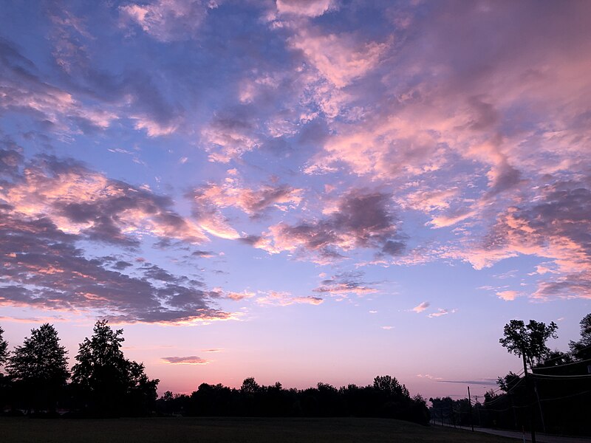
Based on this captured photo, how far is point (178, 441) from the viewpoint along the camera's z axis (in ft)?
138

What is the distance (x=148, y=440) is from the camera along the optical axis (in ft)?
140

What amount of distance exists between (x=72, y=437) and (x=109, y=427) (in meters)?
23.0

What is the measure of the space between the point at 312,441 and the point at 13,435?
97.4 ft

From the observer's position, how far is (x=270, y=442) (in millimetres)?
45312

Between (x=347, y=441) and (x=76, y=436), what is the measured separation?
29.6 meters

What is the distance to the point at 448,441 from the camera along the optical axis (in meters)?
59.0

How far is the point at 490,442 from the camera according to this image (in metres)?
59.7

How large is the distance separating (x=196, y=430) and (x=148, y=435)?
14624mm

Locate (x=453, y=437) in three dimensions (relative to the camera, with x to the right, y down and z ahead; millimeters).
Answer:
(25751, 35279, 71188)

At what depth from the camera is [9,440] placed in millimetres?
36094

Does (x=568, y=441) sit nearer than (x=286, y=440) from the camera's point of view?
No

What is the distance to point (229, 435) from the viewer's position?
53.1 metres

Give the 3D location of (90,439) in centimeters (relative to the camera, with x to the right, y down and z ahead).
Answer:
(-1928, 2053, 4100)

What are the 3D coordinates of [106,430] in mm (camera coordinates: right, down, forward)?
(-25002, 27536, 57531)

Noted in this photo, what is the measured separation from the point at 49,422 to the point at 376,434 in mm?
56800

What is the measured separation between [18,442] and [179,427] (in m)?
35.7

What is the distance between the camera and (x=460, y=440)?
63.4m

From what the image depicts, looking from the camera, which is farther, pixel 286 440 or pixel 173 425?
pixel 173 425

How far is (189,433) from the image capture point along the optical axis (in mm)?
56125
